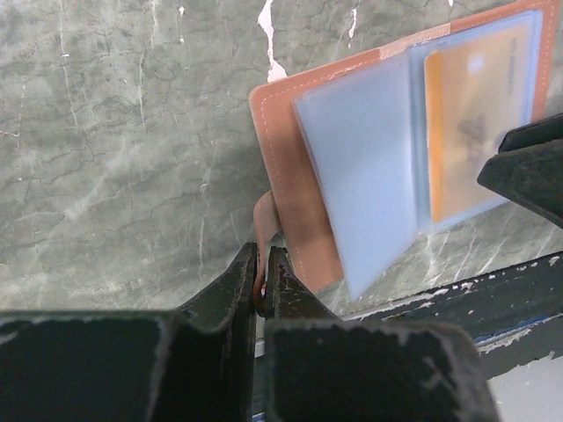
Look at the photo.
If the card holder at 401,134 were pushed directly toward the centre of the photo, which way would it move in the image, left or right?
left

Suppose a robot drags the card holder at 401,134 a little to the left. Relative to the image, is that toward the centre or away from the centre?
toward the centre

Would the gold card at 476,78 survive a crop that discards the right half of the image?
no

